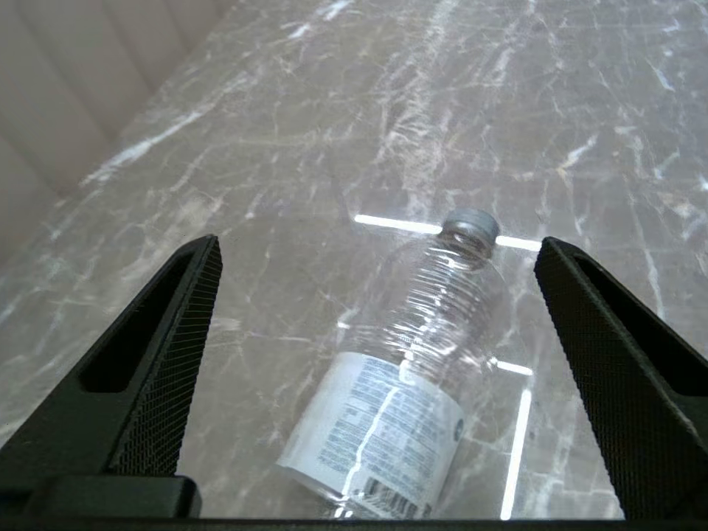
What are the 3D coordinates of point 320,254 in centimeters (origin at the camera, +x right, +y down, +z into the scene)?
(-2.3, -0.8, 32.4)

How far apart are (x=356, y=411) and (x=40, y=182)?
1.151 ft

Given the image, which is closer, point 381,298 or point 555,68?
point 381,298

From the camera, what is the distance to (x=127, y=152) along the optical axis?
1.429 ft

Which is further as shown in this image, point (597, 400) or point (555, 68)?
point (555, 68)

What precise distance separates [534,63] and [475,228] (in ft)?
0.763

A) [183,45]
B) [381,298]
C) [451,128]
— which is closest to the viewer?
[381,298]

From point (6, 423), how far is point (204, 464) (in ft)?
0.454

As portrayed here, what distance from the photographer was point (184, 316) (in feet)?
0.293

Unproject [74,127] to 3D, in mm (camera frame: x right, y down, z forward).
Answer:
(-245, -121, 409)

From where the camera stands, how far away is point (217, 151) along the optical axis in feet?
1.355

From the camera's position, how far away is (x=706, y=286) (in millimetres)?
267

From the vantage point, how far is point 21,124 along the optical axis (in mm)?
362

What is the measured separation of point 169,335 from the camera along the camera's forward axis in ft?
0.275

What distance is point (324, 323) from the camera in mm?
292

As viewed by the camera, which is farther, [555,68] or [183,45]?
[183,45]

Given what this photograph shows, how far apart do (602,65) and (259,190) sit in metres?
0.298

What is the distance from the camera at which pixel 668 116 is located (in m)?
0.349

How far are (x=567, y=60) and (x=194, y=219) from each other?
335 millimetres

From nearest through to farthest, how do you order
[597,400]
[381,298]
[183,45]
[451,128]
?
1. [597,400]
2. [381,298]
3. [451,128]
4. [183,45]

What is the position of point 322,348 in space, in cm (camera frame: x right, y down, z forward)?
(-1.9, 4.9, 28.1)

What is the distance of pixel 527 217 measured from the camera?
0.315 meters

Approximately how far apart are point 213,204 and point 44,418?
32.2cm
